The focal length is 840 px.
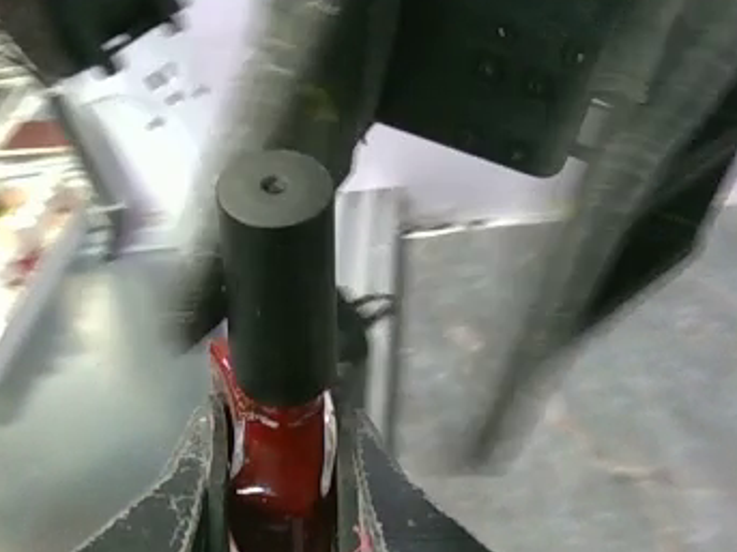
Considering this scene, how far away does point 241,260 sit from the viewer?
0.348 ft

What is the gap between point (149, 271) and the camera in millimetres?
835

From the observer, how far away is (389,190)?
34.10 inches

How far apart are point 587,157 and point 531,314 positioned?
2.6 cm

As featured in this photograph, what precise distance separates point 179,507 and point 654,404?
22.76 inches

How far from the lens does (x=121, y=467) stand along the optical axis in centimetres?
65.8

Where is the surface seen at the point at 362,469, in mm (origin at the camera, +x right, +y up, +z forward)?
(-1, -26, 114)

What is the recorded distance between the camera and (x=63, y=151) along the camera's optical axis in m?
1.019

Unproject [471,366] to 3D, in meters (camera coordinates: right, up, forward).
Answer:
(0.081, -0.073, 0.679)

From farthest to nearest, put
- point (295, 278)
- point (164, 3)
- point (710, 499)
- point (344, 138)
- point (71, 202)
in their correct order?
point (71, 202), point (710, 499), point (164, 3), point (344, 138), point (295, 278)

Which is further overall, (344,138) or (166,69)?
(166,69)

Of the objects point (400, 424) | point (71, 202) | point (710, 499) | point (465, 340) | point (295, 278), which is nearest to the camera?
point (295, 278)

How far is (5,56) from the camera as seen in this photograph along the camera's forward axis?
1.238 m

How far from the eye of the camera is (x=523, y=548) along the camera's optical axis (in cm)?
55.5

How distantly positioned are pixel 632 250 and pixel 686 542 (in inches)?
18.66

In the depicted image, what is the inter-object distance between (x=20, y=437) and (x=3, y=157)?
478 mm

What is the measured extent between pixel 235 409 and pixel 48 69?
1.212 ft

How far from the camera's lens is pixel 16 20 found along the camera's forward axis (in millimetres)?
425

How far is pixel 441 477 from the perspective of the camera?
60.5 cm

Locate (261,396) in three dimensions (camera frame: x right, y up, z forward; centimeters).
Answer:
(-1.6, -1.8, 12.1)

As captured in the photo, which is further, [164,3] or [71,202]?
[71,202]

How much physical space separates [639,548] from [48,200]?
64.3 centimetres

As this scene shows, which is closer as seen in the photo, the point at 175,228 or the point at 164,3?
the point at 164,3
